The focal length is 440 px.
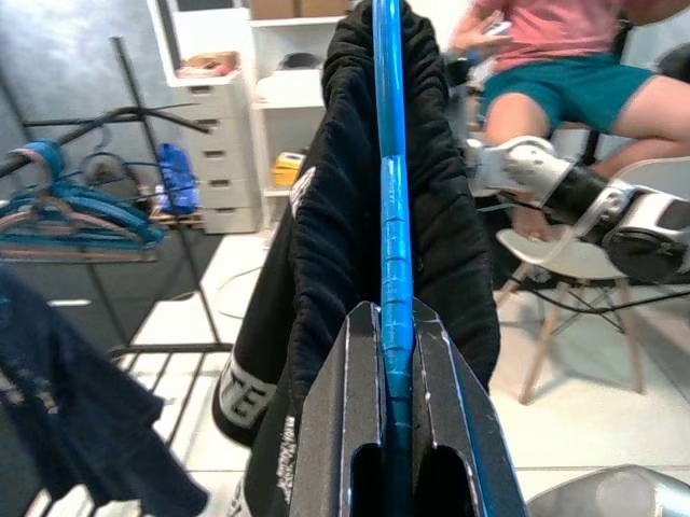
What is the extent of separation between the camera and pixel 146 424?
652 millimetres

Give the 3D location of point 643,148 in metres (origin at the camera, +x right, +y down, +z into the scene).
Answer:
(0.655, -0.241, 0.971)

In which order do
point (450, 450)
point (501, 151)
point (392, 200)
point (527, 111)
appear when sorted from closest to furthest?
point (450, 450) < point (392, 200) < point (501, 151) < point (527, 111)

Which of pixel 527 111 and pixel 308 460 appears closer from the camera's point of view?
pixel 308 460

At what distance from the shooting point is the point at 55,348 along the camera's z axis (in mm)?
572

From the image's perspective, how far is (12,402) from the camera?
25.10 inches

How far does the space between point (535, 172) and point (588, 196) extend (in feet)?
0.168

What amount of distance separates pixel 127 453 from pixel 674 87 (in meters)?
1.265

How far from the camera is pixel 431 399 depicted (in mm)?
69

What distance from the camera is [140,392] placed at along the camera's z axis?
63.3cm

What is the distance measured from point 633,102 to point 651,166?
6.61 inches

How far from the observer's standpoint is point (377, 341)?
82 mm

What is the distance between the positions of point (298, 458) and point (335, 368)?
1.5cm

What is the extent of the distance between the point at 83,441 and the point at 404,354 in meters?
0.725

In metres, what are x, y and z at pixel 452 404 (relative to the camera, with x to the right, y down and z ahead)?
(0.016, 0.023, 0.069)

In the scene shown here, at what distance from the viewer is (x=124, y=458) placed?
65.6 cm

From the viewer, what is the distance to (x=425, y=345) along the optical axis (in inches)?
3.21

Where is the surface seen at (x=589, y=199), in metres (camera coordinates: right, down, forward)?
(0.219, -0.051, 0.399)

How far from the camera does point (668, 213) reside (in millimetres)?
360

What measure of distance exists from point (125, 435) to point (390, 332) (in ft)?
2.298

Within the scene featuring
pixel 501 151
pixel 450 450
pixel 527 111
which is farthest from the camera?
pixel 527 111

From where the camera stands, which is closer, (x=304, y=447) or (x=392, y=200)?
(x=304, y=447)
